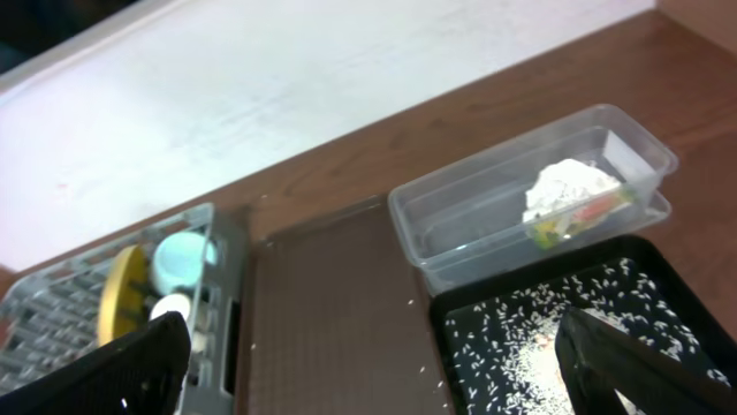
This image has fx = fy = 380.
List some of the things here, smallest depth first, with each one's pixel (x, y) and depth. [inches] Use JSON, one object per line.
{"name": "black speckled tray", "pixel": [476, 326], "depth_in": 18.6}
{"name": "yellow plate", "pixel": [123, 295], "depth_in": 21.5}
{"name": "dark brown mat", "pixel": [339, 323], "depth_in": 21.6}
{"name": "clear plastic container", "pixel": [460, 223], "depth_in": 22.4}
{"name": "white cup", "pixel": [177, 261], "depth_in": 24.2}
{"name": "gray dish rack", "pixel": [48, 316], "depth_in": 30.5}

